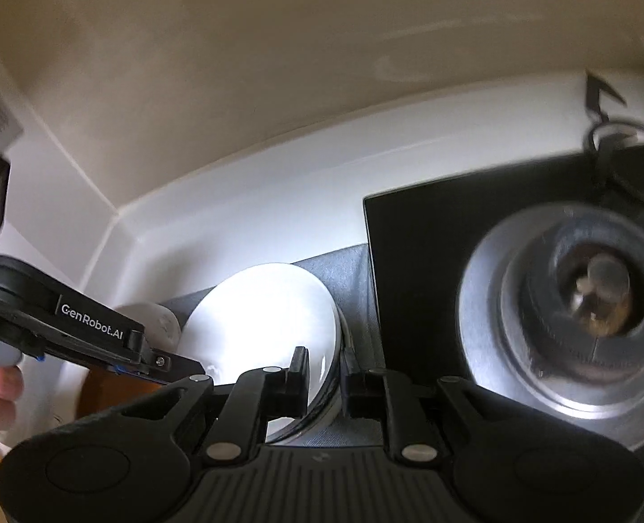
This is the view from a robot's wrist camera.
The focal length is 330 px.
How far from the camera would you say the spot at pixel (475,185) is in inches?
10.9 inches
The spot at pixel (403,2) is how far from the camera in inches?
9.7 inches
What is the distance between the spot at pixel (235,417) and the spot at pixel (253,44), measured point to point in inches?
13.4 inches
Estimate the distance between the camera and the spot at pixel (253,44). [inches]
11.1 inches
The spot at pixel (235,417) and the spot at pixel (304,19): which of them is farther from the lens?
the spot at pixel (304,19)
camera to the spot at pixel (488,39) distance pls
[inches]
10.4 inches
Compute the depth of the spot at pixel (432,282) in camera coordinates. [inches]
9.3 inches
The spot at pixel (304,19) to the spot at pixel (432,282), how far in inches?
10.8 inches
